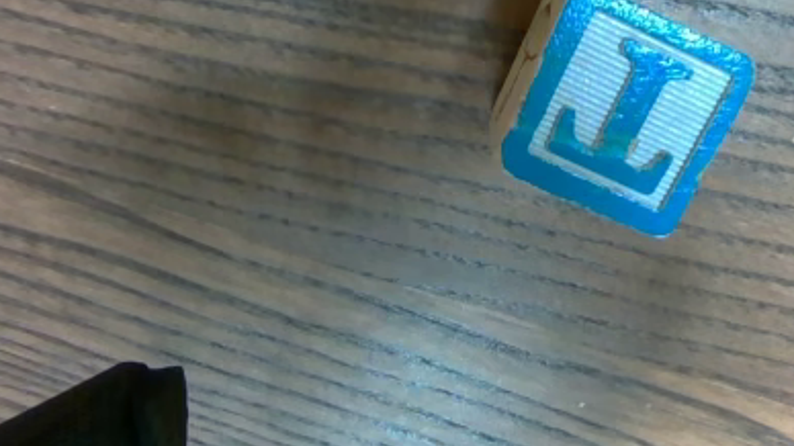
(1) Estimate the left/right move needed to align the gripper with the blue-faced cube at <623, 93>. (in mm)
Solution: 20 millimetres right
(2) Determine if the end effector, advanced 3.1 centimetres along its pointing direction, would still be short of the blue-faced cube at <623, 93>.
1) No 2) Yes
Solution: 1
